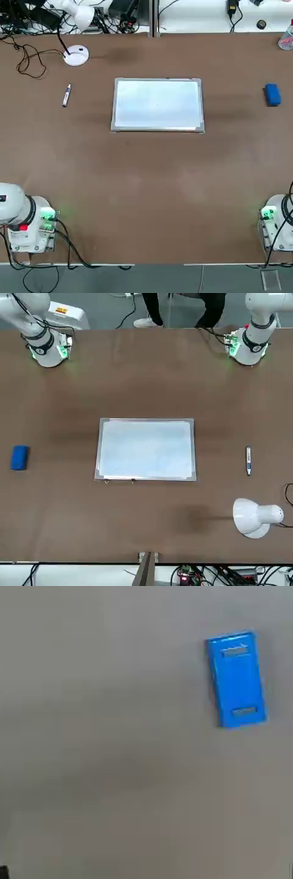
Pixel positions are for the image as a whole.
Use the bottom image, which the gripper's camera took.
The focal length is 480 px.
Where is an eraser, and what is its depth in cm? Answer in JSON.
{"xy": [235, 679], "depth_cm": 56.4}
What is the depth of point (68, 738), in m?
0.61
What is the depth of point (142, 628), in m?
0.58
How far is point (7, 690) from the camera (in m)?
0.60
